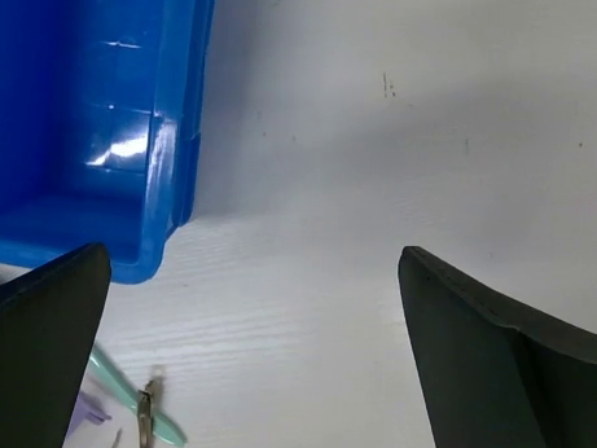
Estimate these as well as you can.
**Question:** Range to the spot at pixel (553, 31)? In centimetres, please. Just the number.
**Answer:** 26.2

**Question:** Range to the spot at pixel (333, 124)? In centimetres, please. Just the number.
**Answer:** 27.5

**Question:** Range to the spot at pixel (134, 144)? In centimetres, please. Just the number.
**Answer:** 27.6

**Question:** Range to the spot at pixel (210, 350)? In centimetres, please. Just the number.
**Answer:** 30.8

**Question:** Range to the spot at pixel (130, 405)? In centimetres, please. Just the number.
**Answer:** 31.7

**Question:** Range to the spot at pixel (500, 64)? In centimetres, please. Just the number.
**Answer:** 26.6

**Question:** Tell me the distance from the camera to the spot at pixel (295, 225). In centimetres, please. Just the number.
**Answer:** 28.9

**Question:** Measure the spot at pixel (553, 31) to the spot at pixel (500, 64), straight line. In centimetres, please. Just the number.
**Answer:** 3.1

